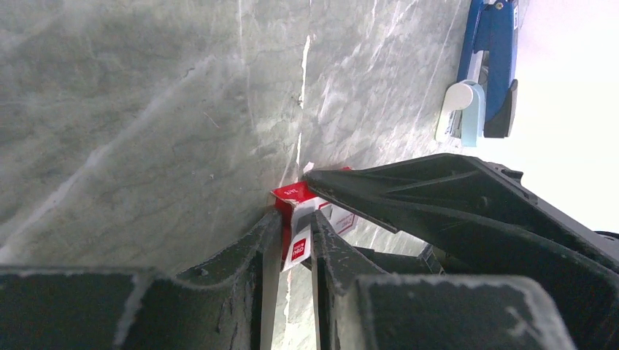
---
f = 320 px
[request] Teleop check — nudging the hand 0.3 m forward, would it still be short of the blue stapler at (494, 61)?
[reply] No.
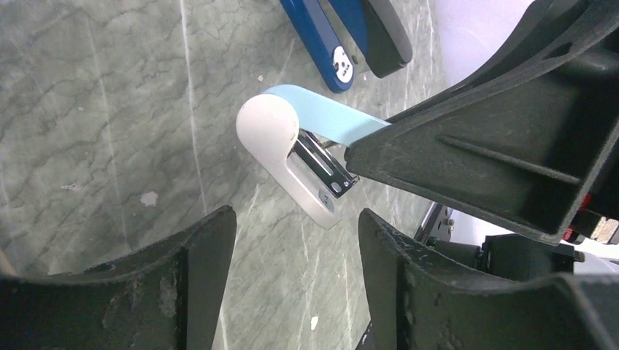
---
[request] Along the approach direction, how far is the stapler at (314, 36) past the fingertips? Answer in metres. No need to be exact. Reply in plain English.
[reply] The approach-axis offset between the TCP and the stapler at (314, 36) is 0.14 m.
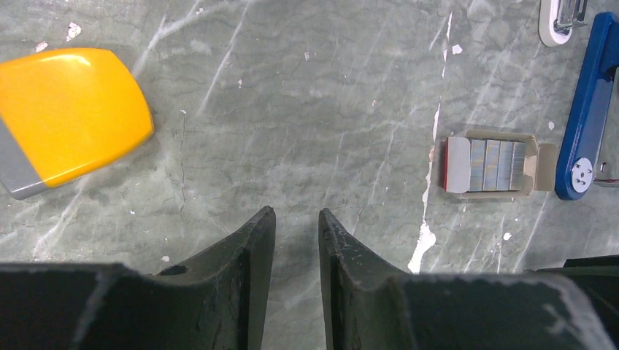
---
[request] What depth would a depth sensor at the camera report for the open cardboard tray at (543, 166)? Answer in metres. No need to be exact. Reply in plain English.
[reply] From the lens, the open cardboard tray at (543, 166) is about 0.23 m away.
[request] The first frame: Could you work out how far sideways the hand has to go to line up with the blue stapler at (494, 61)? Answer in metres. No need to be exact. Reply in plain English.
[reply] The lateral move that lines the hand up with the blue stapler at (494, 61) is 0.19 m right.
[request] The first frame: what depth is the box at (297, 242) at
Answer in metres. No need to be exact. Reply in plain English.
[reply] The distance between the lens and the box at (297, 242) is 0.15 m.
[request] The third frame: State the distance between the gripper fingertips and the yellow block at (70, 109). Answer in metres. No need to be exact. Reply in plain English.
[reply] The gap from the gripper tips to the yellow block at (70, 109) is around 0.10 m.
